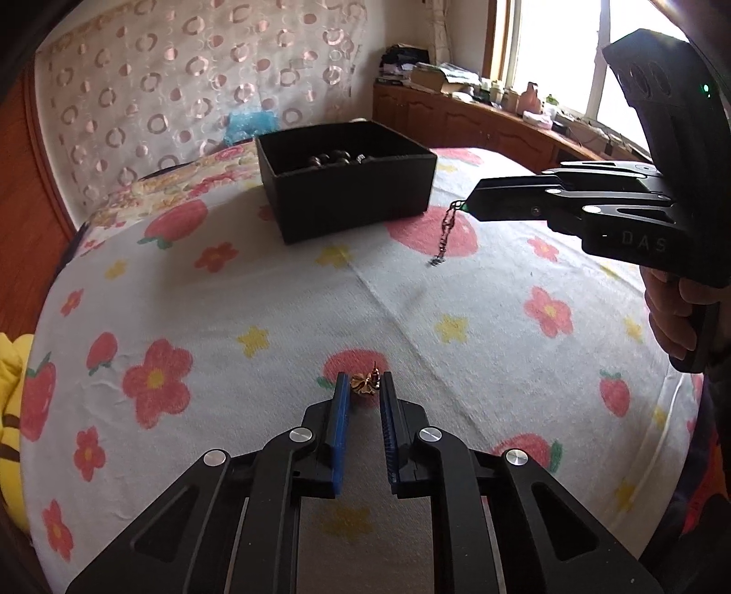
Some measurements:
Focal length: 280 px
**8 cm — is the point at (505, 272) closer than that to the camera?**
no

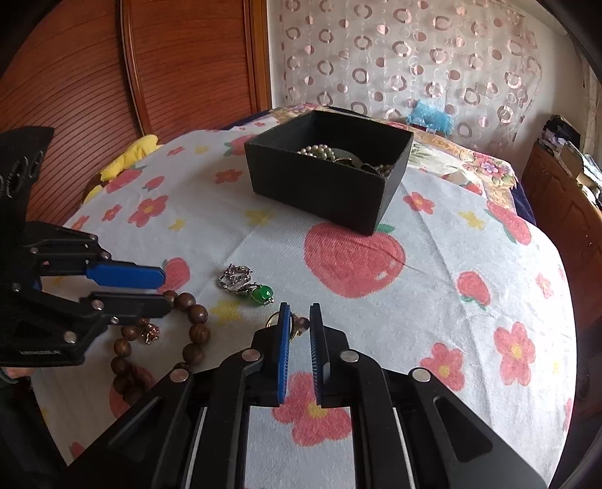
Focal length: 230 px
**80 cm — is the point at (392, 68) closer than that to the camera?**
no

